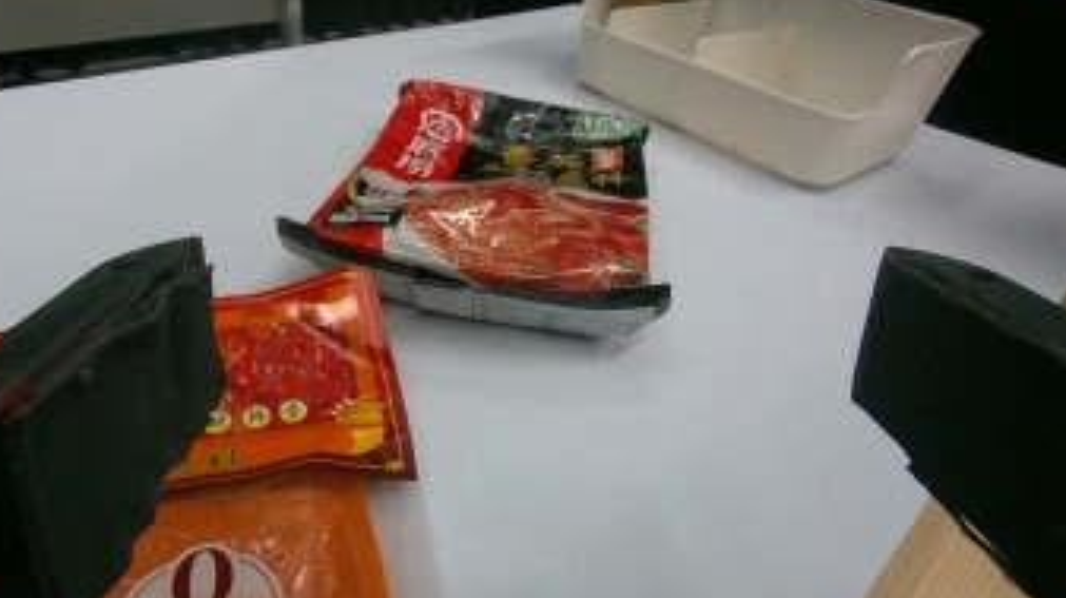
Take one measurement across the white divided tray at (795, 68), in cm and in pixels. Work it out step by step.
Actual size ≈ 22.7 cm
Opposite edges: (584, 25), (924, 113)
Size in the image = √((924 − 584)² + (113 − 25)²) = 351 px
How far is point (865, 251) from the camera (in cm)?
36.4
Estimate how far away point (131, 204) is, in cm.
33.5
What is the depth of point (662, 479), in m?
0.23
